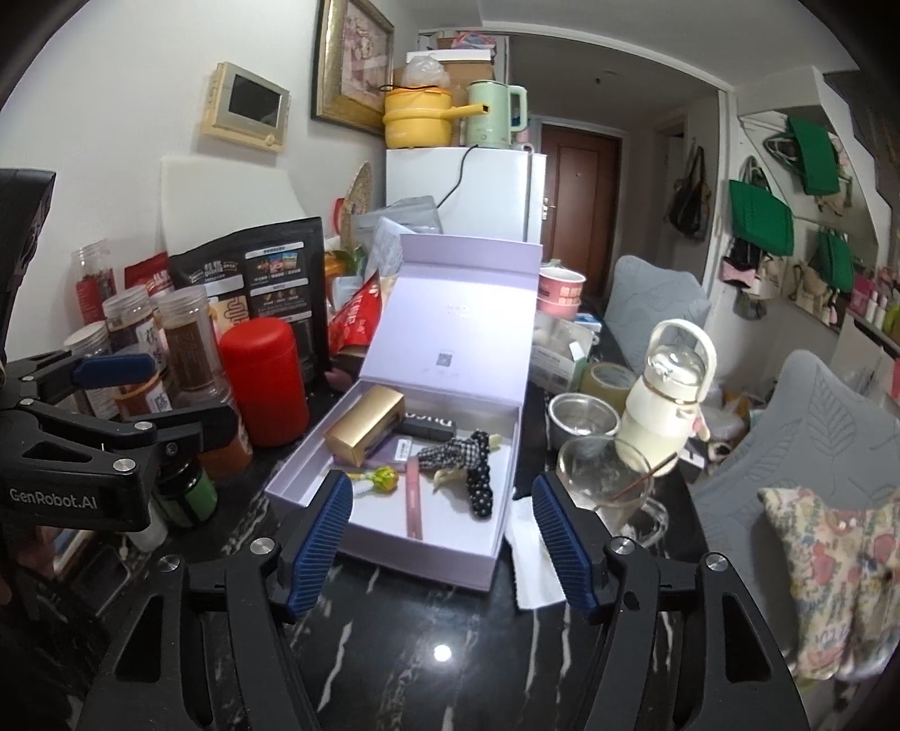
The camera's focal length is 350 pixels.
The breadth of the gold carton is about 5.2 cm.
In the comparison between the gold carton and the box, the closer to the camera is the box.
The paper napkin has a depth from the camera of 29.3 cm.
The true length of the gold carton, not its pixel size, is 10.9 cm.
